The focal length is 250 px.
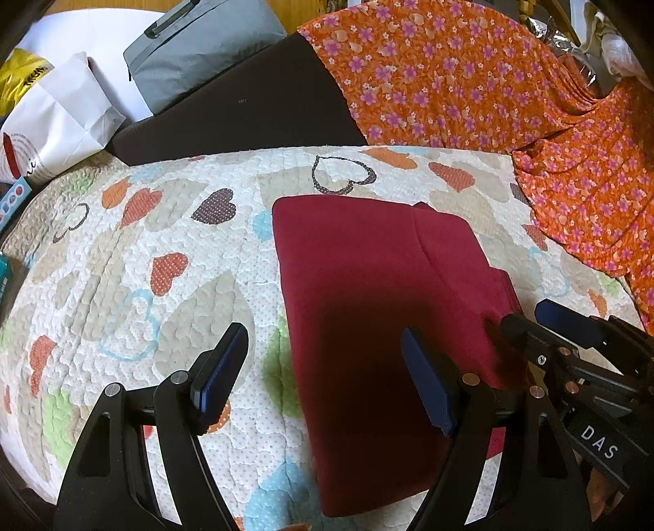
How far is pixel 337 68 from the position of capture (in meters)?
0.371

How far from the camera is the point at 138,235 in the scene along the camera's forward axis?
300mm

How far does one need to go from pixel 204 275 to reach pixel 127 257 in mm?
145

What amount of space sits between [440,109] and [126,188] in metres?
0.667

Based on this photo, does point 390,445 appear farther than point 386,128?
No

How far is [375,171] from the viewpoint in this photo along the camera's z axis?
38.3cm

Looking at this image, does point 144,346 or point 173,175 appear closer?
point 144,346

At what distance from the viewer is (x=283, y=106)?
0.428 metres

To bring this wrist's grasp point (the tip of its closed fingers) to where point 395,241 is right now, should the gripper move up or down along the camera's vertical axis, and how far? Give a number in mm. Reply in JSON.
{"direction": "up", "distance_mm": 56}

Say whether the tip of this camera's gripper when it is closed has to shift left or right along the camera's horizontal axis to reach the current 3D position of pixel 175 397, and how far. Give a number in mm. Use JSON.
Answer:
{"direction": "left", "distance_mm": 46}

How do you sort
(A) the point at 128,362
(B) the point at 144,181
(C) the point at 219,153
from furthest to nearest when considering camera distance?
(C) the point at 219,153, (B) the point at 144,181, (A) the point at 128,362

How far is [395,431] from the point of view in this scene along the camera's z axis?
11.2 centimetres

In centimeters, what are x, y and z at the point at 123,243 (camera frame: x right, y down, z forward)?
(-30.1, -3.6, 29.0)

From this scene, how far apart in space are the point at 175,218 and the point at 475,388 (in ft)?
1.272

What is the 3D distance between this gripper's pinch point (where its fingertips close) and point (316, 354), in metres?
0.025

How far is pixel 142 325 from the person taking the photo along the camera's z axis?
0.219 meters

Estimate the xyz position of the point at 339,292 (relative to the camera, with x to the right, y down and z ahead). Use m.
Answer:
(0.011, 0.017, 0.171)

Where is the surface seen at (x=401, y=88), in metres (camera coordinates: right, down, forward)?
(0.154, -0.356, 0.393)

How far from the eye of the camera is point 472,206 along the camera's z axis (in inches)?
13.35

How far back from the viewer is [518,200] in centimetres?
36.2

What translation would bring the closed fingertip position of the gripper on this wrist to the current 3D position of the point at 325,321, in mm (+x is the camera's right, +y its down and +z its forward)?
(1, 0, 28)

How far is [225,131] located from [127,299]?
0.396 metres

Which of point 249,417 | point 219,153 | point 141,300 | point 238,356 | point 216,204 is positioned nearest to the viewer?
point 238,356

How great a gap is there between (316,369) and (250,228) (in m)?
0.212

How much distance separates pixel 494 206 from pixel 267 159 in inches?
15.82

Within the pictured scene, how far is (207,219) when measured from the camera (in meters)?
0.319

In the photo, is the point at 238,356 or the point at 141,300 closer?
the point at 238,356
